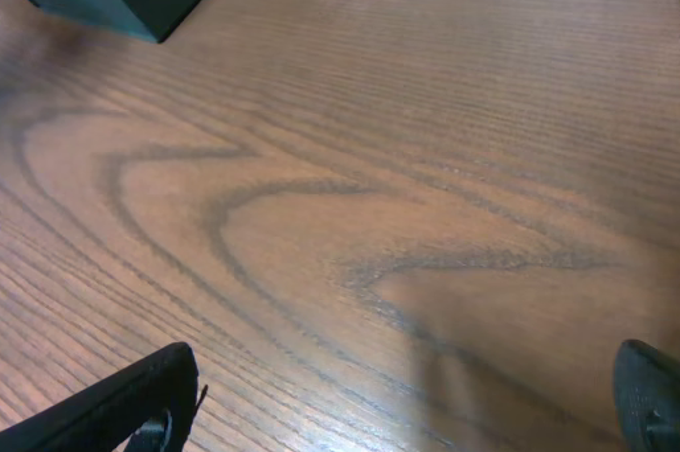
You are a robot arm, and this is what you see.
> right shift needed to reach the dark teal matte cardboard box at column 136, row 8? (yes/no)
No
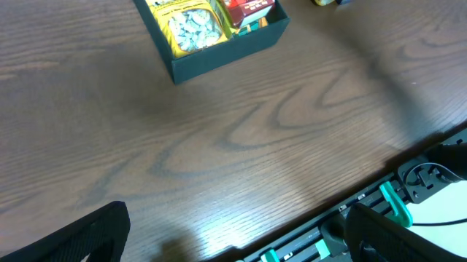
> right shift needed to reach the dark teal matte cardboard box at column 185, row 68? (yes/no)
No
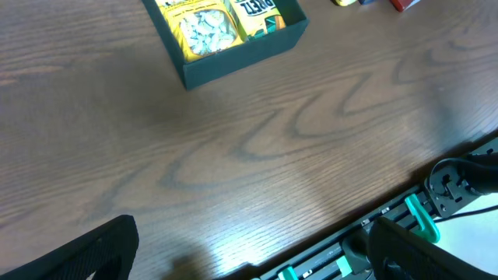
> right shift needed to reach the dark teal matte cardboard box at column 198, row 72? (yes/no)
No
